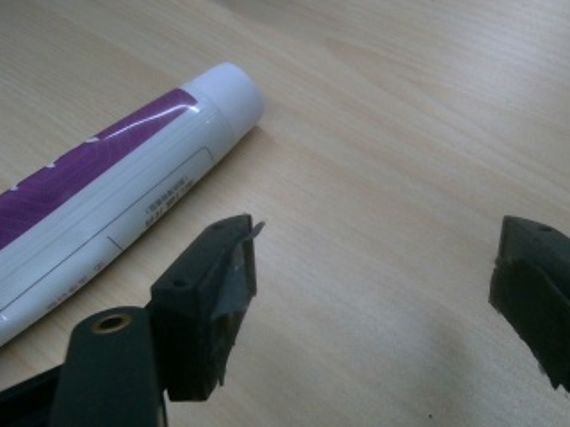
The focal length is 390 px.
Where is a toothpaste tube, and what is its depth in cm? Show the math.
Pixel: (52, 230)
Edges: (59, 159), (124, 248)
Apparent size = √((124 − 59)² + (248 − 159)²) = 110 px
Real size ≈ 3.5 cm
Distance from the camera = focal length × real size ÷ apparent size = 390 × 3.5 ÷ 110 = 12.4 cm
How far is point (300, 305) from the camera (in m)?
0.132
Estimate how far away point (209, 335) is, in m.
0.067
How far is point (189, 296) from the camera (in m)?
0.063
